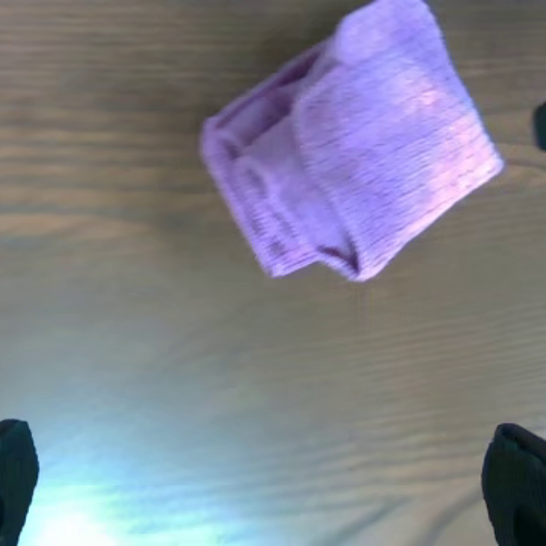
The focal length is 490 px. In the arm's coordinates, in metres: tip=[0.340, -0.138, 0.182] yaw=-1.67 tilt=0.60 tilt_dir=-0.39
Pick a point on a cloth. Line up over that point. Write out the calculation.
Cloth: pixel (348, 150)
Spot straight below the gripper: (190, 369)
Error right in the image ≈ 0.078 m
Error up in the image ≈ 0.117 m
Image right, in the arm's axes = (cos(yaw), sin(yaw)) = (cos(-1.67), sin(-1.67)) = (-0.099, -0.995)
Image up, in the arm's axes = (-sin(yaw), cos(yaw)) = (0.995, -0.099)
Move = error right × image right + error up × image up = 0.078 × (-0.099, -0.995) + 0.117 × (0.995, -0.099) = (0.109, -0.089) m
Goal = tip + move = (0.340, -0.138) + (0.109, -0.089) = (0.449, -0.227) m
Length of the move = √(0.109² + (-0.089)²) = 0.141 m
Already lined up (within 0.02 m)? 0.141 ≥ 0.02, so no
